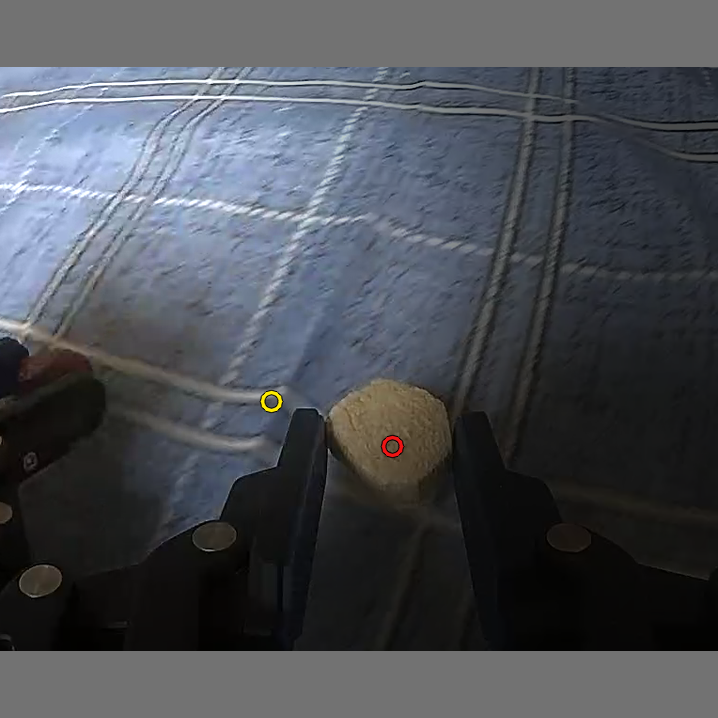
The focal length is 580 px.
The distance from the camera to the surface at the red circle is 113mm.
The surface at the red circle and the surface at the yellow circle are 50mm apart.
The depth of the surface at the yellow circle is 154mm.
